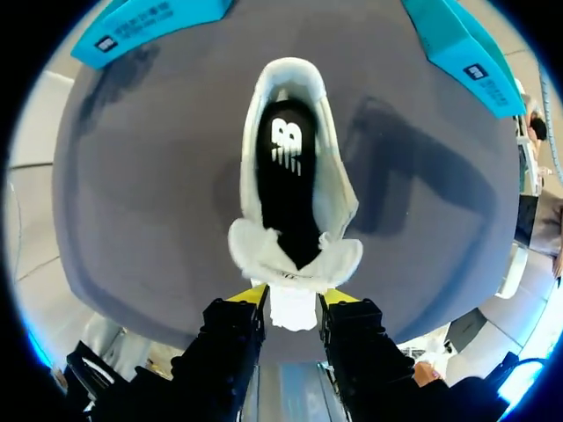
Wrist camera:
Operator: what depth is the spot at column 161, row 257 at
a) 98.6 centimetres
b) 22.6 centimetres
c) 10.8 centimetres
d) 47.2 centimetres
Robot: b
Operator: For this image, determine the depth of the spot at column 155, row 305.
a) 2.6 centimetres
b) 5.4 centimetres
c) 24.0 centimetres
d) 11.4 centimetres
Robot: c
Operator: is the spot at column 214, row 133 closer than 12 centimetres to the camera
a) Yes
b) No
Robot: b
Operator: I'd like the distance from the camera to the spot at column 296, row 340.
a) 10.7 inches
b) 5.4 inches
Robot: a
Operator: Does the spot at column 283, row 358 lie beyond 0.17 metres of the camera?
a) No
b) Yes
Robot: b
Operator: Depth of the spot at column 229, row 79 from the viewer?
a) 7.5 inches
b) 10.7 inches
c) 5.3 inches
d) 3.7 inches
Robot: a
